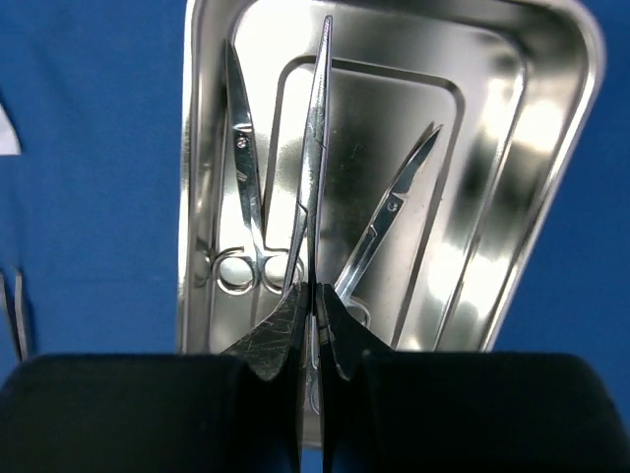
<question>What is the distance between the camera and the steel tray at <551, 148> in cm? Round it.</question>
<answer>About 17 cm.</answer>
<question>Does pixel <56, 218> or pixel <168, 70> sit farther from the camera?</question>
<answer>Pixel <56, 218>.</answer>
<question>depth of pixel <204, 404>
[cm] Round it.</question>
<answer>About 3 cm.</answer>
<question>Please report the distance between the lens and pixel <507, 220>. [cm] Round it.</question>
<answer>About 20 cm.</answer>
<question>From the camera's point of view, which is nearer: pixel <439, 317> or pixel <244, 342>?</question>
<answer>Pixel <244, 342>.</answer>
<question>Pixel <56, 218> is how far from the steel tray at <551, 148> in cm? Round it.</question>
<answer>About 26 cm.</answer>
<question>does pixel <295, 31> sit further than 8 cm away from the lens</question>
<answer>Yes.</answer>
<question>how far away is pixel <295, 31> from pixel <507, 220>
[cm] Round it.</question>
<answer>About 14 cm.</answer>
